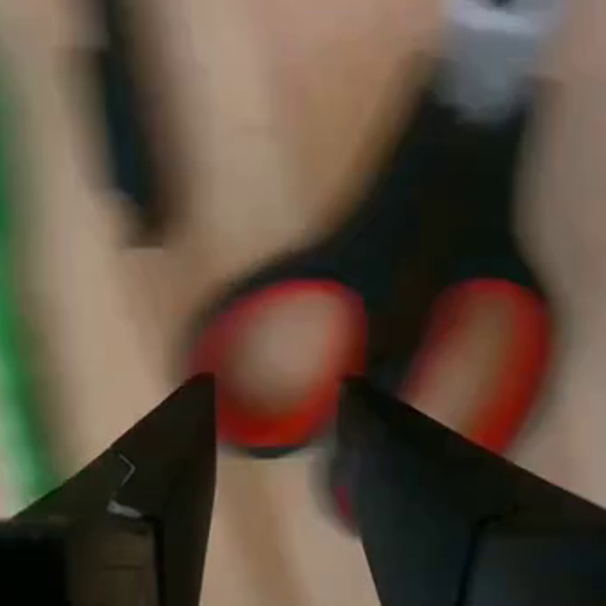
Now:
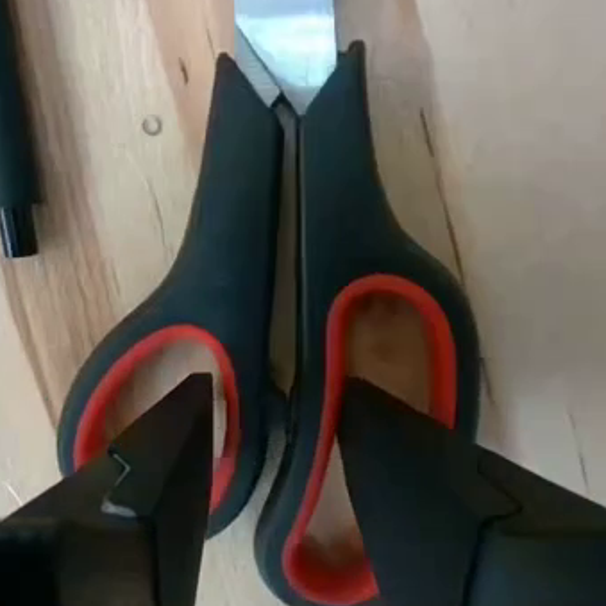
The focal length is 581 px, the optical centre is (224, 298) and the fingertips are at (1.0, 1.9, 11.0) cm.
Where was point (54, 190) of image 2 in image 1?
[169, 183]
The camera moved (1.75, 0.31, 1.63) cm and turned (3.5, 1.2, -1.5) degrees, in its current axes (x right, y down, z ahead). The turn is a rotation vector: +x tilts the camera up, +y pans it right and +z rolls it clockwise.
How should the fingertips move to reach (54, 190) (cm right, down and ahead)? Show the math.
Match in image 1: (169, 183)
Lens distortion: small
Corrected for the turn = (169, 183) rotated by (-3.5, -1.2, 1.5) degrees = (160, 218)
Disparity in x = 160 − 54 = 106 px
Pixels from centre = 160 − 224 = -64 px
Depth = (focal length × move right − pixels from centre × move ahead) / disparity = (581 × 1.75 − (-64) × 1.63) / 106 = (1016.75 − (-104.32)) / 106 = 1121.07 / 106 = 10.6 cm
Right of the camera = (x − centre x) × depth / focal length = (54 − 224) × 10.6 / 581 = -3.1 cm
Down from the camera = (y − centre y) × depth / focal length = (190 − 298) × 10.6 / 581 = -2.0 cm
From the fingertips = (right, down, depth) − fingertips = (-3.1, -2.0, 10.6) − (1.0, 1.9, 11.0) = (-4.1, -3.9, -0.4) cm
If I closed now, would that point be between the fingertips? no
